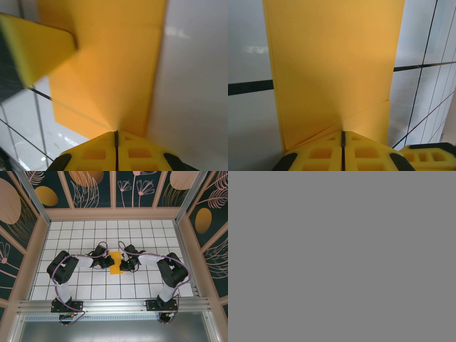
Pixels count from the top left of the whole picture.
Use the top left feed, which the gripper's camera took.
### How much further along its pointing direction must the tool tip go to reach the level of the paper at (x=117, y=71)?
14 mm ahead.

